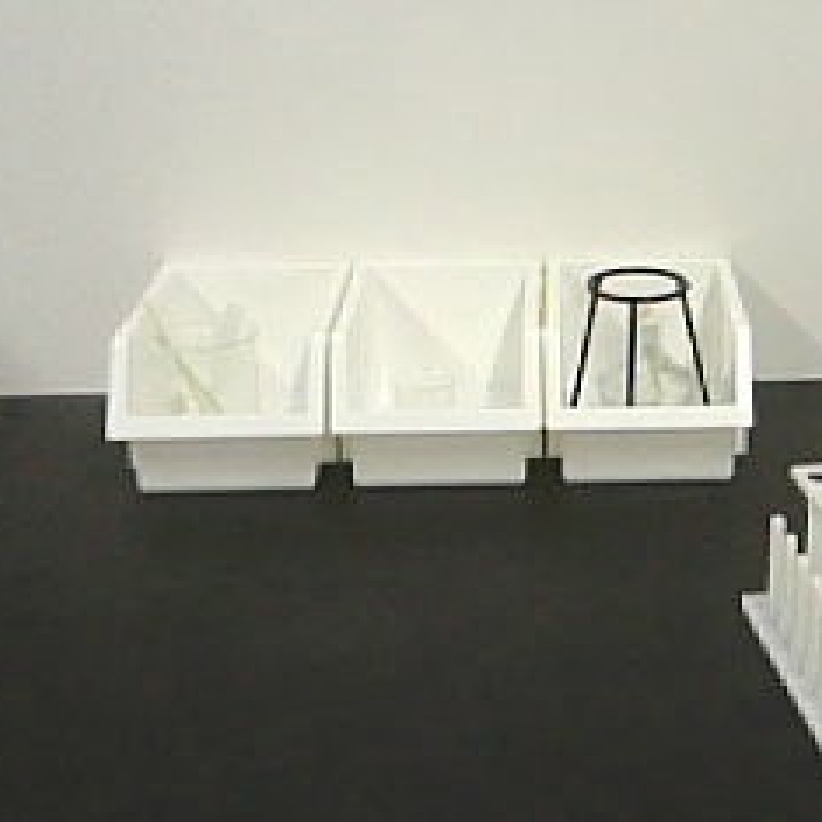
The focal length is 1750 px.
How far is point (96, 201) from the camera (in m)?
1.433
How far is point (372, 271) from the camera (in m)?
1.454
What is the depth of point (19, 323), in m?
1.472
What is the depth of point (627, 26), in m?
1.388
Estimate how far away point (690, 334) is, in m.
1.467
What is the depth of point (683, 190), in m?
1.440
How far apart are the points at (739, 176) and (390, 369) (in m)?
0.332
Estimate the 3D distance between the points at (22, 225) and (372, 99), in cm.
31.5
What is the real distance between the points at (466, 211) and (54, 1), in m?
0.357
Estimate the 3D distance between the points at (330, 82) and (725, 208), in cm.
33.5
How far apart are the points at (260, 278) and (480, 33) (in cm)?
26.8
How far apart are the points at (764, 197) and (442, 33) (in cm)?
29.1
